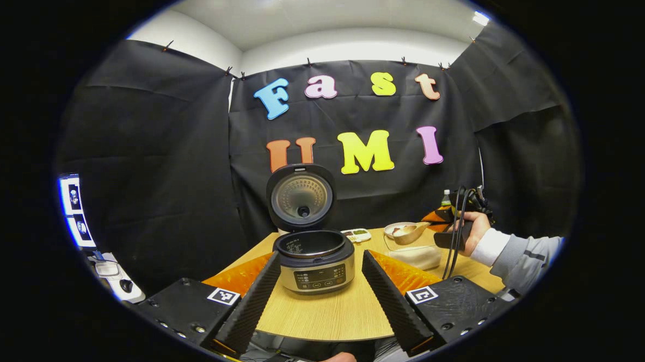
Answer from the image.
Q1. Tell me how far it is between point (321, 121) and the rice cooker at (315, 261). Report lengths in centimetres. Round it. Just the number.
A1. 91

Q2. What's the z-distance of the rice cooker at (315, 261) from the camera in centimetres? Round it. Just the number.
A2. 36

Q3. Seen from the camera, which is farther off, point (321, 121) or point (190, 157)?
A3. point (321, 121)

